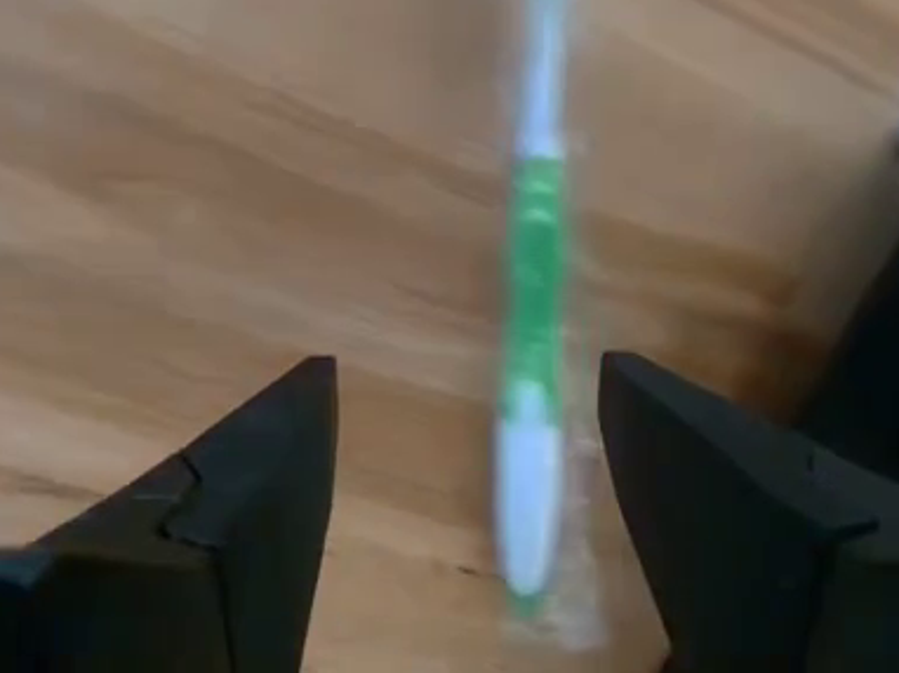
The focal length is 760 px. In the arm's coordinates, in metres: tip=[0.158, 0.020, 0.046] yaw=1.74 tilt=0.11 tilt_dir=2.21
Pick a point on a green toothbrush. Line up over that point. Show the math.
Green toothbrush: pixel (533, 229)
Spot straight below the gripper: (432, 256)
Offset right in the image: about 0.021 m
Offset up in the image: about 0.006 m
Image right, in the arm's axes = (cos(yaw), sin(yaw)) = (cos(1.74), sin(1.74)) = (-0.168, 0.986)
Image up, in the arm's axes = (-sin(yaw), cos(yaw)) = (-0.986, -0.168)
Move = offset right * image right + offset up * image up = 0.021 * (-0.168, 0.986) + 0.006 * (-0.986, -0.168) = (-0.009, 0.020) m
Goal = tip + move = (0.158, 0.020) + (-0.009, 0.020) = (0.149, 0.040) m
Length of the move = sqrt((-0.009)^2 + 0.020^2) = 0.022 m
Lined up to begin with (within 0.02 m)? 0.022 >= 0.02, so no
